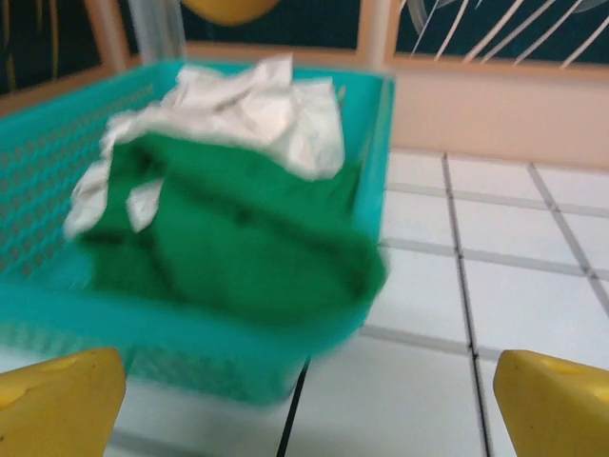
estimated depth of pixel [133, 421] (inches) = 7.7
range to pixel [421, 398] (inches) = 8.2
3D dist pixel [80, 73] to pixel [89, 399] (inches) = 14.7
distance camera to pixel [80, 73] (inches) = 14.1
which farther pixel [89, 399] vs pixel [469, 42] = pixel [469, 42]
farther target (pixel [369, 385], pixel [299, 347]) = pixel [369, 385]
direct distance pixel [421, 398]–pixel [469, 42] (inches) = 14.5
